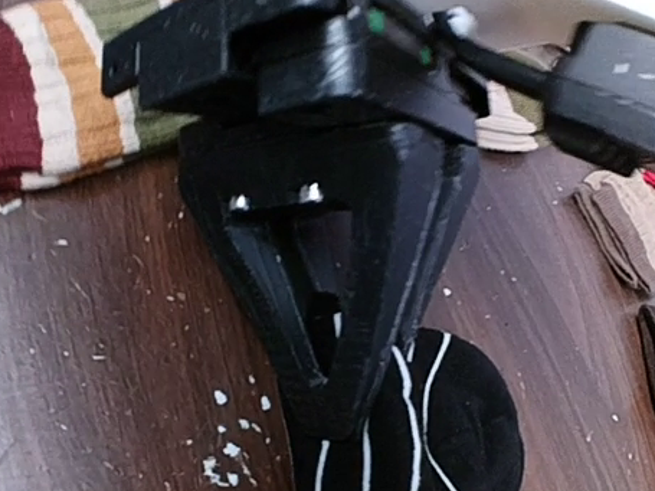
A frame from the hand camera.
The spot at pixel (28,5) is more remote from the camera than the spot at pixel (183,16) by 8 cm.
The distance separating the spot at pixel (236,130) and the spot at pixel (183,16) is roughly 3 cm.
Relative to the camera, the spot at pixel (236,130) sits at a depth of 11 cm.
Checking the spot at pixel (516,143) against the spot at pixel (292,218), the one with less depth is the spot at pixel (292,218).
The distance of the spot at pixel (334,451) from the spot at pixel (516,143) is about 19 cm.
Going straight from the spot at pixel (28,5) to the spot at pixel (292,218) covers 16 cm.
Relative to the camera, the spot at pixel (334,451) sits at a depth of 12 cm.
The camera is separated from the spot at pixel (117,41) by 10 cm.
